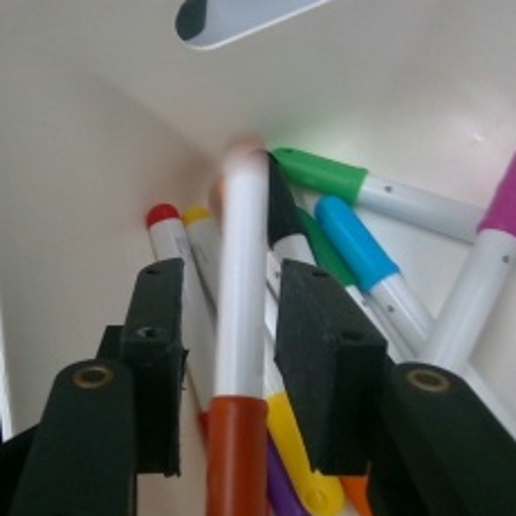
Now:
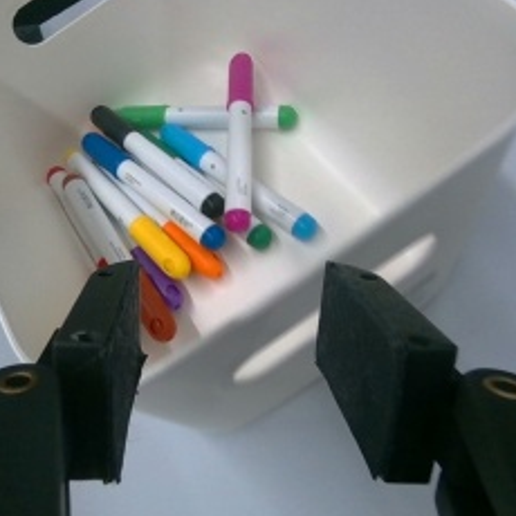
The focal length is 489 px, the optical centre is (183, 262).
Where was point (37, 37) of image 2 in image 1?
[197, 22]
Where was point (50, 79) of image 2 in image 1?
[202, 97]
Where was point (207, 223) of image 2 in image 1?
hidden
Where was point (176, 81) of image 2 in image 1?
[384, 124]
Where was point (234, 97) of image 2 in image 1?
[498, 213]
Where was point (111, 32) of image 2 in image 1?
[323, 42]
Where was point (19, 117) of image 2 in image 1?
[139, 150]
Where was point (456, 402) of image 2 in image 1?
on the gripper
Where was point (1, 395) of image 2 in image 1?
on the gripper
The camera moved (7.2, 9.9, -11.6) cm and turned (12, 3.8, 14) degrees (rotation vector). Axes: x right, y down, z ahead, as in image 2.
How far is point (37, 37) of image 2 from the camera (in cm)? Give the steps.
Same point in image 1: (197, 22)
Lens distortion: small
Corrected for the turn = (197, 22) rotated by (-12, -3.8, -14) degrees = (122, 144)
Shift in y = 144 - 37 = 107 px
Pixels from centre = 144 - 262 = -118 px
Depth = (focal length × move down - pixels from centre × move ahead) / shift = (489 × 9.9 - (-118) × (-11.6)) / 107 = (4841.1 - 1368.8) / 107 = 3472.3 / 107 = 32.5 cm
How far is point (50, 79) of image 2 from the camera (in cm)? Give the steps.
Same point in image 1: (202, 97)
Lens distortion: small
Corrected for the turn = (202, 97) rotated by (-12, -3.8, -14) degrees = (143, 208)
Shift in y = 208 - 79 = 129 px
Pixels from centre = 208 - 262 = -54 px
Depth = (focal length × move down - pixels from centre × move ahead) / shift = (489 × 9.9 - (-54) × (-11.6)) / 129 = (4841.1 - 626.4) / 129 = 4214.7 / 129 = 32.7 cm
